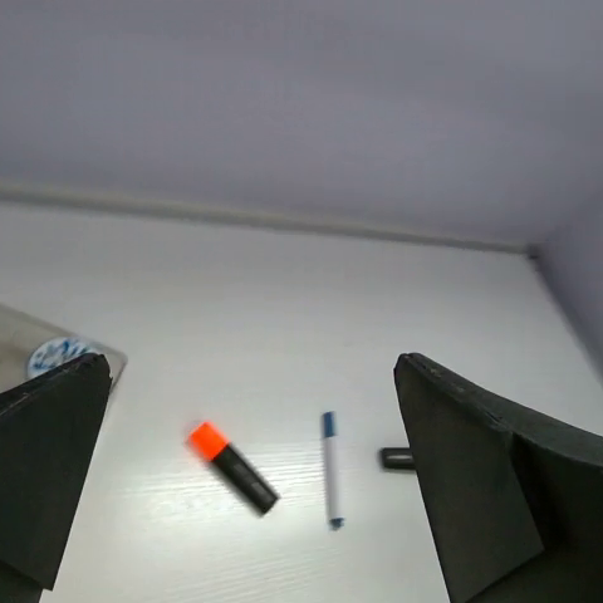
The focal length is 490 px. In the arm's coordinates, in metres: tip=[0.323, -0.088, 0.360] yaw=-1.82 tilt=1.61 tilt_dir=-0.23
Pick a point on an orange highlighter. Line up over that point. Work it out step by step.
Orange highlighter: pixel (209, 442)
Going straight down, the gripper lands at: (114, 595)
Gap right in the image ≈ 0.063 m
Gap up in the image ≈ 0.136 m
Image right, in the arm's axes = (cos(yaw), sin(yaw)) = (cos(-1.82), sin(-1.82)) = (-0.247, -0.969)
Image up, in the arm's axes = (-sin(yaw), cos(yaw)) = (0.969, -0.247)
Move = gap right × image right + gap up × image up = 0.063 × (-0.247, -0.969) + 0.136 × (0.969, -0.247) = (0.116, -0.095) m
Target = tip + move = (0.323, -0.088) + (0.116, -0.095) = (0.439, -0.183) m
Length of the move = √(0.116² + (-0.095)²) = 0.150 m
Lined up to begin with (within 0.02 m)? 0.150 ≥ 0.02, so no
